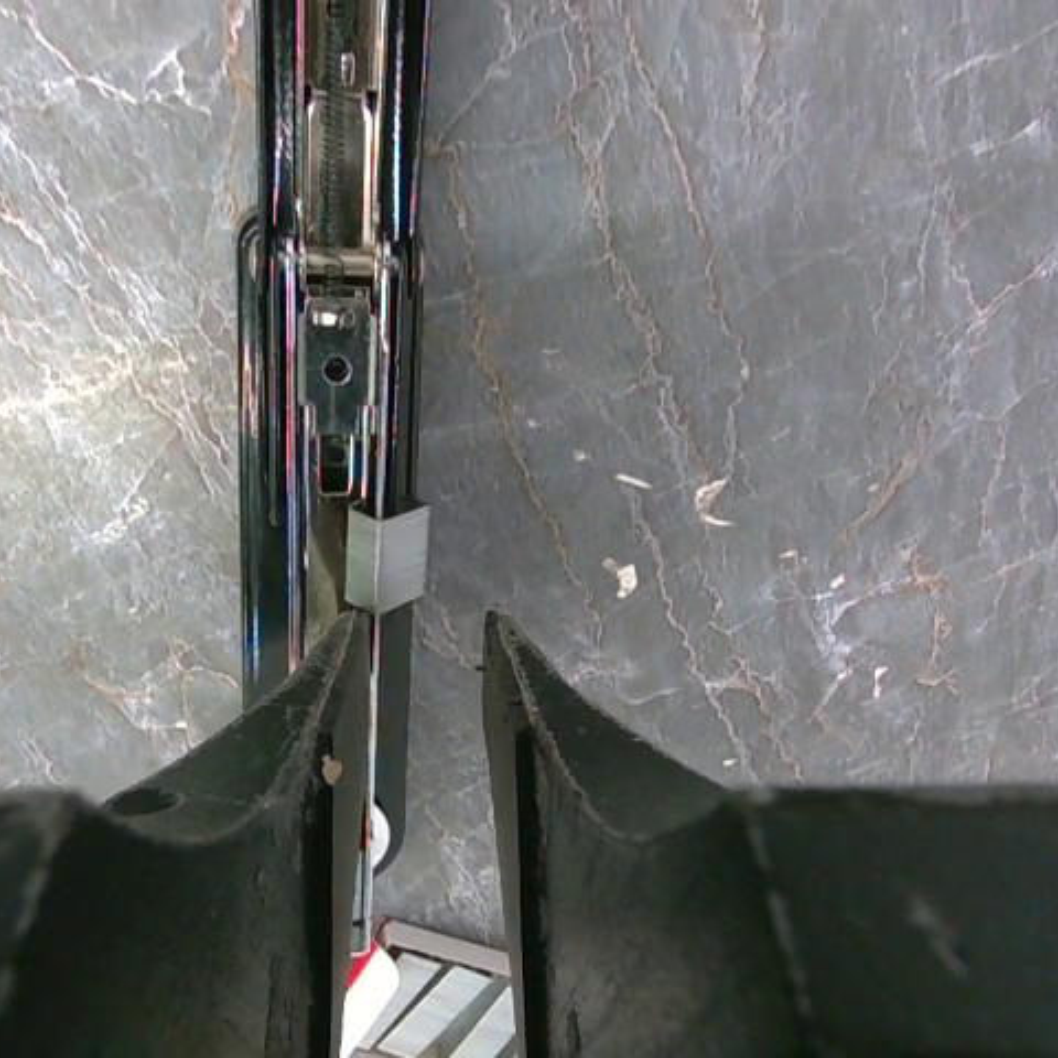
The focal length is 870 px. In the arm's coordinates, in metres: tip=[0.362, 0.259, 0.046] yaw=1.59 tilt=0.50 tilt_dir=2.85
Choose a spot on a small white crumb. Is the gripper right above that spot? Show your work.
Small white crumb: pixel (624, 574)
Where the gripper would land: (412, 600)
Error right in the image ≈ 0.050 m
Error up in the image ≈ -0.007 m (measured in the arm's xy plane; from this camera angle, the point appears above the landing spot)
Image right, in the arm's axes = (cos(yaw), sin(yaw)) = (cos(1.59), sin(1.59)) = (-0.019, 1.000)
Image up, in the arm's axes = (-sin(yaw), cos(yaw)) = (-1.000, -0.019)
Move = error right × image right + error up × image up = 0.050 × (-0.019, 1.000) + (-0.007) × (-1.000, -0.019) = (0.006, 0.050) m
Target = tip + move = (0.362, 0.259) + (0.006, 0.050) = (0.368, 0.309) m
Distance to move = √(0.006² + 0.050²) = 0.050 m
Lined up (within 0.02 m)? 0.050 ≥ 0.02, so no
